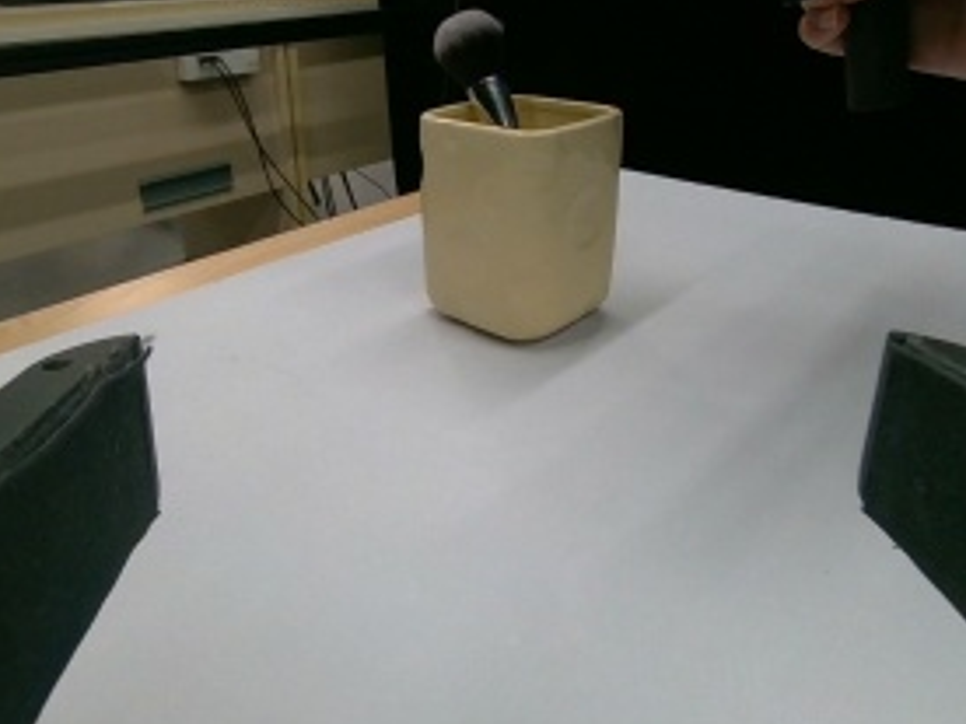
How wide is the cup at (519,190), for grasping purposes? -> About 3.9 inches.
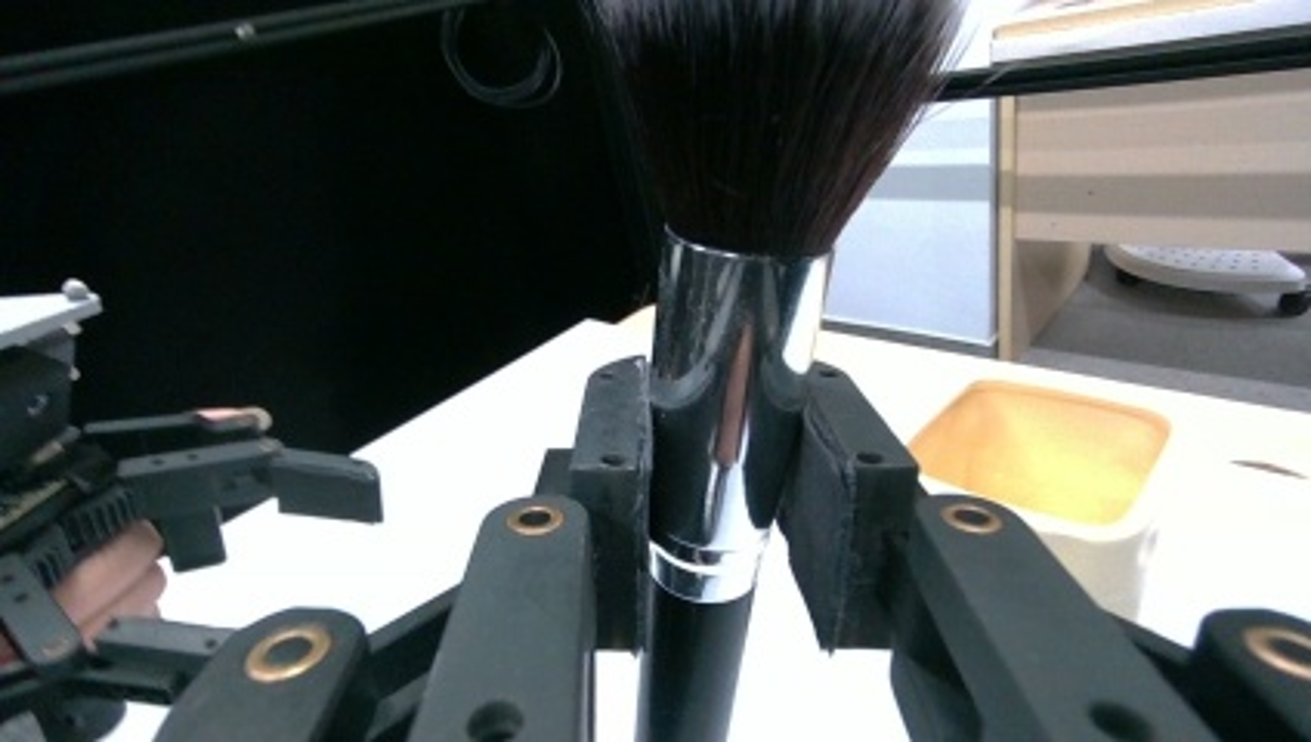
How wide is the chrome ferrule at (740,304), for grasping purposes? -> About 0.8 inches.
